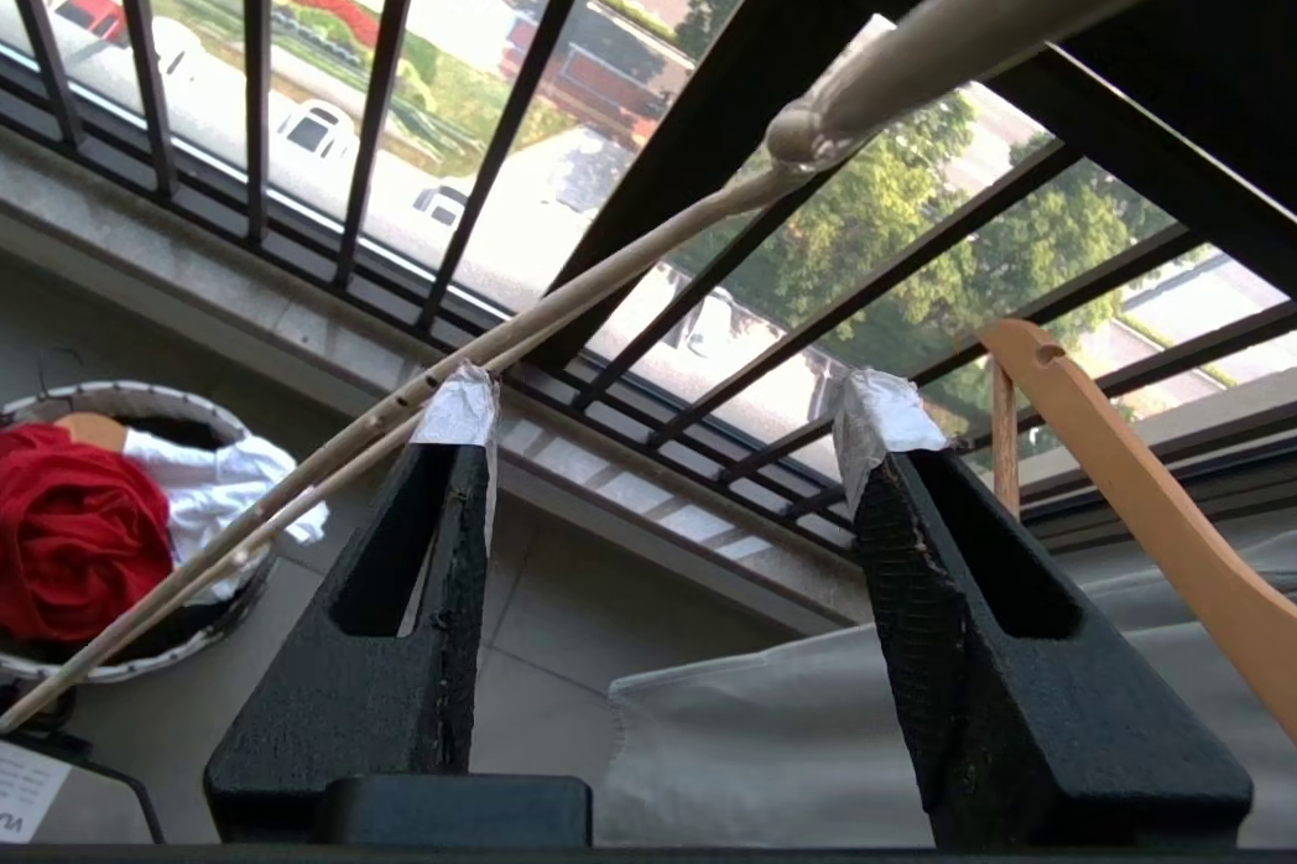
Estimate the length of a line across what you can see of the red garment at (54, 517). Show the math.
True size: about 21.8 cm
Edges: (20, 640), (75, 443)
Size in the image = sqrt((75 - 20)^2 + (640 - 443)^2) = 205 px
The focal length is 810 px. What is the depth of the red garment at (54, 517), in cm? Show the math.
Depth = focal length * true size / size in the image = 810 * 21.8 / 205 = 86.1 cm
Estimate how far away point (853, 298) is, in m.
0.848
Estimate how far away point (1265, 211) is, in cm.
57.1
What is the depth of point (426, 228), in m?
1.056
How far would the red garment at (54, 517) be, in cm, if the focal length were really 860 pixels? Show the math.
Depth = focal length * true size / size in the image = 860 * 21.8 / 205 = 91.5 cm
